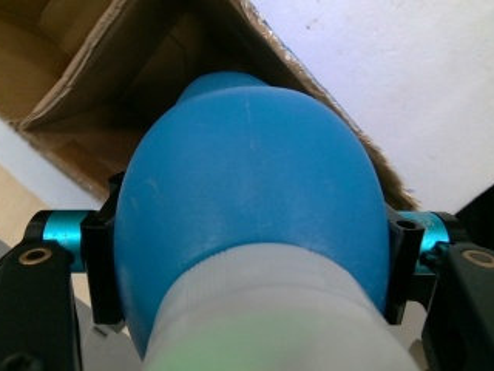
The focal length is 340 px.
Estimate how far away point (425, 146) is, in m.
0.30
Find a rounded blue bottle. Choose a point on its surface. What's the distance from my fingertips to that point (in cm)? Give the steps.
Where the fingertips would meet: pixel (235, 207), depth ≈ 11.4 cm
Rounded blue bottle: pixel (250, 173), depth ≈ 7.1 cm
Forward = object depth - fingertip depth = 7.1 - 11.4 = -4.3 cm
Right of the fingertips ≈ 0.0 cm
Down from the fingertips ≈ -1.0 cm
Distance = √(forward² + right² + down²) = √((-4.3)² + 0.0² + (-1.0)²) = 4.4 cm
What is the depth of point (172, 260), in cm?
6.9
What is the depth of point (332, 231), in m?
0.07
